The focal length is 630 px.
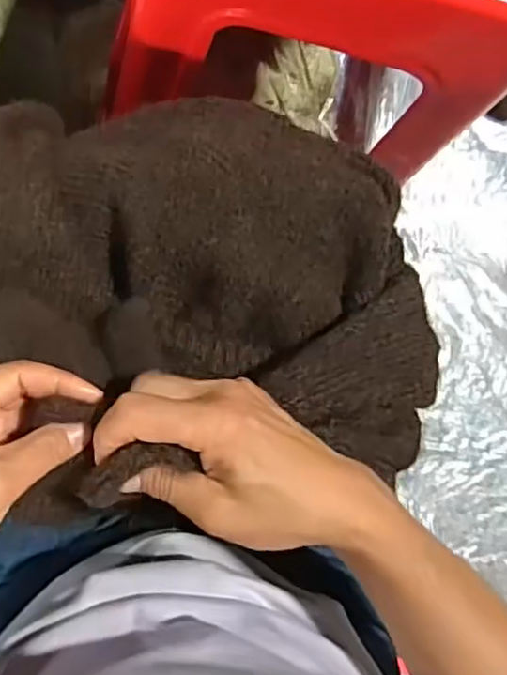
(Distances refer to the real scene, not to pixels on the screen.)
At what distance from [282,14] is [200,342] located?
264 millimetres

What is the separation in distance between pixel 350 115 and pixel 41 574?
0.722 meters

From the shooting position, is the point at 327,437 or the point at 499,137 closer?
the point at 327,437

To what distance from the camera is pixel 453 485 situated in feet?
3.124

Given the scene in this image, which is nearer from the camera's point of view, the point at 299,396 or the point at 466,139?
the point at 299,396

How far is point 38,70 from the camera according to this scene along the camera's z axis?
0.816m

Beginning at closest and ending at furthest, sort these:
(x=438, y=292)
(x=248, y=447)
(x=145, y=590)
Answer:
(x=248, y=447)
(x=145, y=590)
(x=438, y=292)

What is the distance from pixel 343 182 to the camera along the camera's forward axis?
0.484 meters

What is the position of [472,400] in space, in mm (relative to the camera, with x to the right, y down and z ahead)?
(294, 76, 953)

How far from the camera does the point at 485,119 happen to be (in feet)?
3.124

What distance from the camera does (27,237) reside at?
413 millimetres

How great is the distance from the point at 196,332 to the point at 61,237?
0.116 metres

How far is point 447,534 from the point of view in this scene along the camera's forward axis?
0.952 meters

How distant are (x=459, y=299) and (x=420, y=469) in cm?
23.9

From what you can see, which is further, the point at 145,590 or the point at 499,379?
the point at 499,379

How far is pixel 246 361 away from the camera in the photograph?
17.94 inches

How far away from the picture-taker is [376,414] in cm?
44.0

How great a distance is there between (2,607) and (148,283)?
254 mm

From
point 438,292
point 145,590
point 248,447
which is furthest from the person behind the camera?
point 438,292

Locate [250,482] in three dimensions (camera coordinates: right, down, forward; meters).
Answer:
(-0.004, 0.065, 0.314)

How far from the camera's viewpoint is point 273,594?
0.429 meters

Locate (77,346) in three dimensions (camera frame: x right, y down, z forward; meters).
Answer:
(-0.110, 0.005, 0.381)

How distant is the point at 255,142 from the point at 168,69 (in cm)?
17.7
